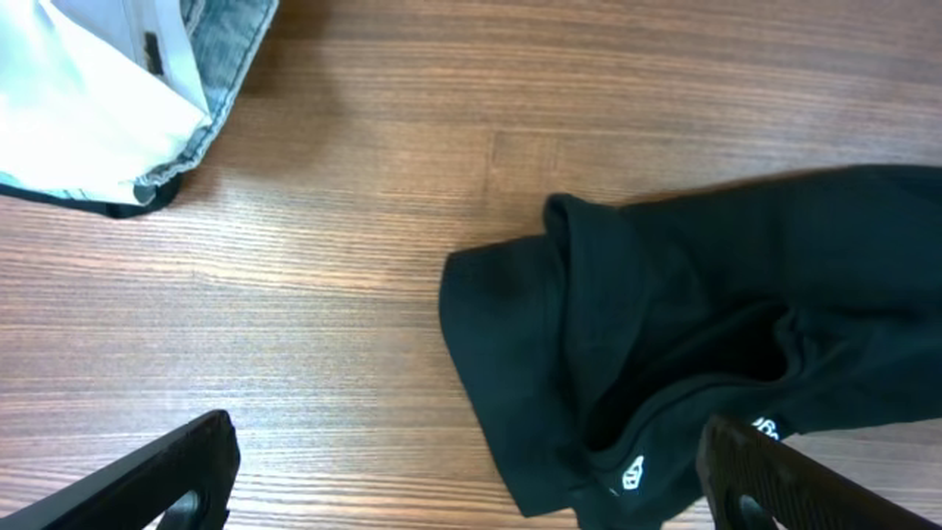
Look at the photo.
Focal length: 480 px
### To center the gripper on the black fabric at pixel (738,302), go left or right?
Right for the black fabric at pixel (738,302).

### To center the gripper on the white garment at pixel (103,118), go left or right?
Left for the white garment at pixel (103,118).

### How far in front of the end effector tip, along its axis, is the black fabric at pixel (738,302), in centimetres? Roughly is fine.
18 centimetres.

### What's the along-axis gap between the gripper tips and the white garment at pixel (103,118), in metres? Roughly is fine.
0.08 metres or so.

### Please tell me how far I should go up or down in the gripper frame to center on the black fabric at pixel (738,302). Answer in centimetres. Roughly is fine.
Go 8 centimetres down.

